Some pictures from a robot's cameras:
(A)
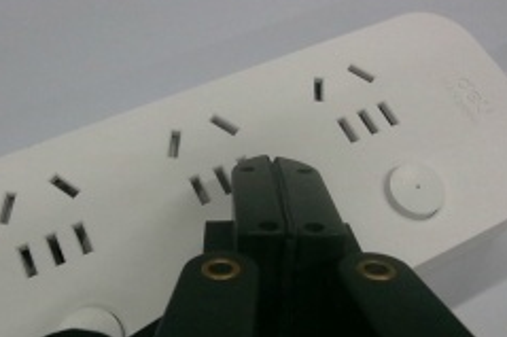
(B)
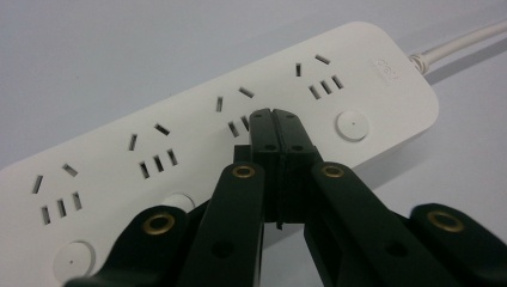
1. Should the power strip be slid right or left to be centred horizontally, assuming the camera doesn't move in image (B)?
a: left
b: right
a
